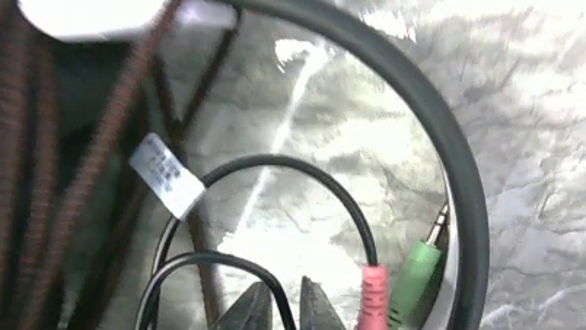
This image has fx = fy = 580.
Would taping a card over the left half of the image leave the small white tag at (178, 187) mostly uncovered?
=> no
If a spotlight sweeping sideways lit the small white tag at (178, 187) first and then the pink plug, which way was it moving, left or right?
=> right
